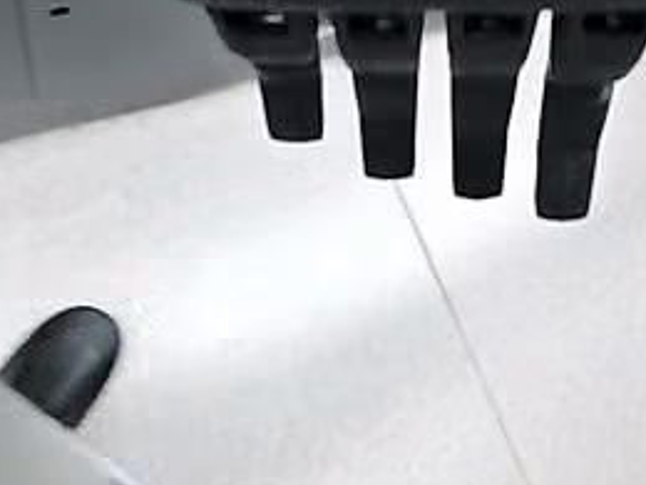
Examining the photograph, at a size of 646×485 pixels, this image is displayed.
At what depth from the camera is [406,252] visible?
0.698 meters

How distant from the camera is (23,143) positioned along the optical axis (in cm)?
62.0

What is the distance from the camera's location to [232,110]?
0.680 m

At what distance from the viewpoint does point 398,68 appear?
0.422 ft

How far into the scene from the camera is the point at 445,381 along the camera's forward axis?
679 mm

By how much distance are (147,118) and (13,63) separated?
0.174m

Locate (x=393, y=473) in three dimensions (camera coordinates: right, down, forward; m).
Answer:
(0.062, 0.199, 0.645)

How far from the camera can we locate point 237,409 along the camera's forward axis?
621 mm

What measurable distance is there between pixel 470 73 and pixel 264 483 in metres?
0.544

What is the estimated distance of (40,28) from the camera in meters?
0.458

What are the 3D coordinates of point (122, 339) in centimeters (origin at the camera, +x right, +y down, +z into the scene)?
(-15.1, 7.4, 60.8)

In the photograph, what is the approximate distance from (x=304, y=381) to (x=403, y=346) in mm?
97

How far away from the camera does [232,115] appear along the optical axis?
678 mm

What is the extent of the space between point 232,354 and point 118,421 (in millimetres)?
98

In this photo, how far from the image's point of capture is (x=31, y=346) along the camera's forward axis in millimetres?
569

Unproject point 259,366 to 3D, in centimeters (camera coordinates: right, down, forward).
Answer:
(-5.0, 10.2, 63.5)
